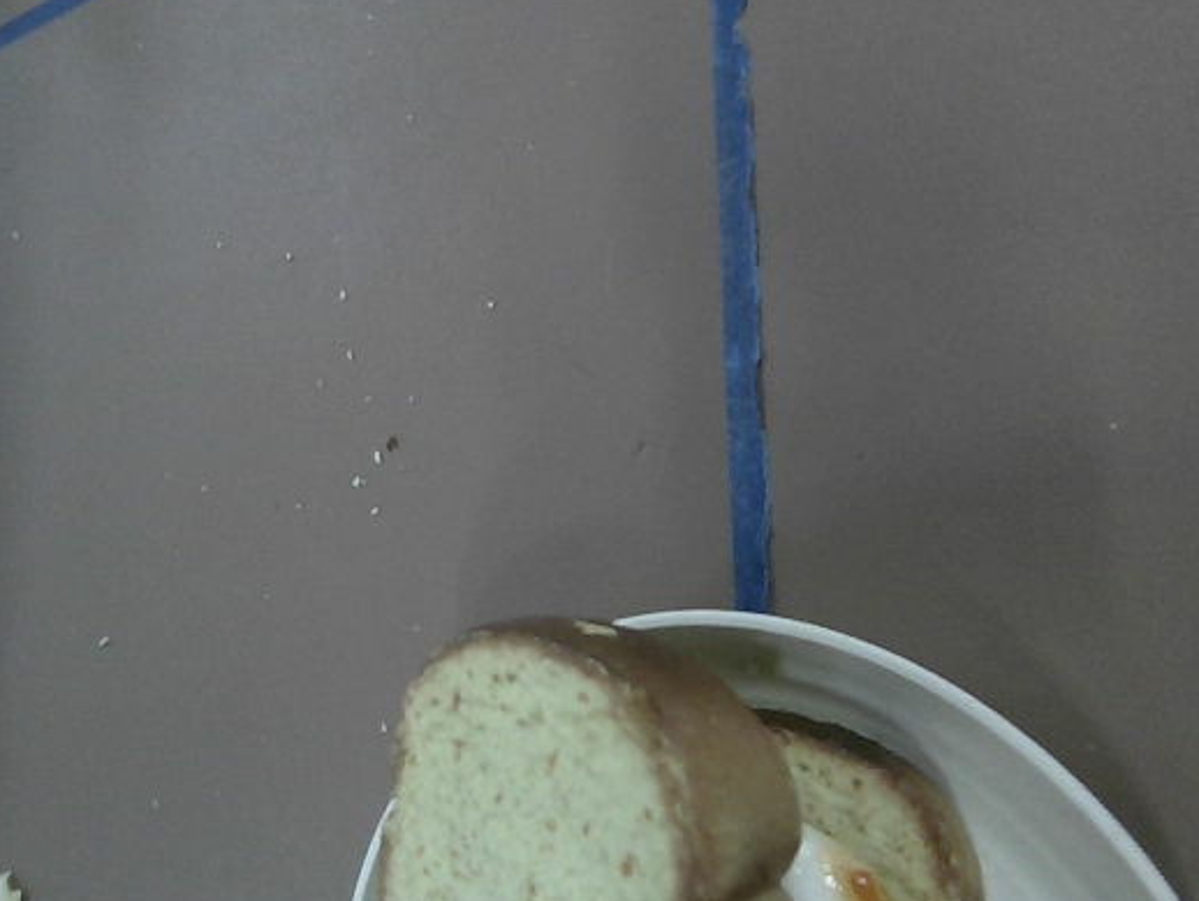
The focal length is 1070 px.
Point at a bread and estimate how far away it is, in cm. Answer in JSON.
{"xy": [591, 839], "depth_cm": 14.9}
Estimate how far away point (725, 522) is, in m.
0.254
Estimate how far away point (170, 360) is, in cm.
36.7
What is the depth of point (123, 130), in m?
0.394
